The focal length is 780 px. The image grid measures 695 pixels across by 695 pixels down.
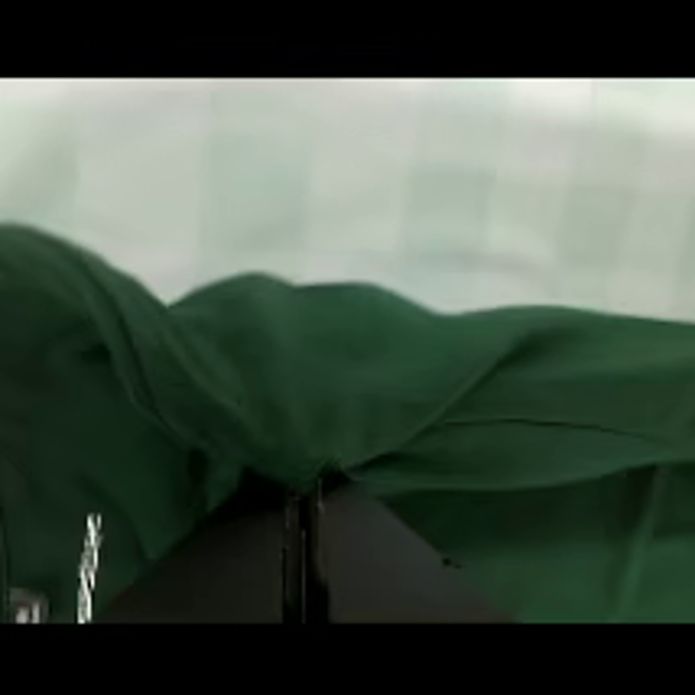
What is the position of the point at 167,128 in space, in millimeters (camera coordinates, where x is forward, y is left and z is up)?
(244, 56, 69)

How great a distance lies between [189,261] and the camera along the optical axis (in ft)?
0.848

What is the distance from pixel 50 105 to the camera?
226mm

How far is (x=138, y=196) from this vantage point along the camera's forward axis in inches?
9.62

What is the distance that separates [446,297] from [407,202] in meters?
0.043

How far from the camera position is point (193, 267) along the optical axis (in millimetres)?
260

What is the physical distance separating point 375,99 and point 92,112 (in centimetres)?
9.7

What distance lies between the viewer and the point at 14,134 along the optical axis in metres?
0.224

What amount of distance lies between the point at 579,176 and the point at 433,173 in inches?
2.83

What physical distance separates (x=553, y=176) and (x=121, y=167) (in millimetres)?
173

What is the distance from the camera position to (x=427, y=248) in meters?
0.300

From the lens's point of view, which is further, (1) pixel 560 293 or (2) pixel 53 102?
(1) pixel 560 293

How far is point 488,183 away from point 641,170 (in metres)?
0.081

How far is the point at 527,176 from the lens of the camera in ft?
1.027

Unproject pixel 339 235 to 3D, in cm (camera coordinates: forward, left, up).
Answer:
(28.2, 0.3, 4.0)

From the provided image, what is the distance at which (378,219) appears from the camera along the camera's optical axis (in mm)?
287

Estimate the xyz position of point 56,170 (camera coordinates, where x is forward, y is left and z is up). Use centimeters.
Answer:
(23.1, 8.7, 5.3)

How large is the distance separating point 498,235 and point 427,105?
0.200 ft

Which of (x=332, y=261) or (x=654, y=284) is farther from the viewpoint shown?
(x=654, y=284)

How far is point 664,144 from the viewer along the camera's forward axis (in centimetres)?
34.1

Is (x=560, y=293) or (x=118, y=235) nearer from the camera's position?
(x=118, y=235)
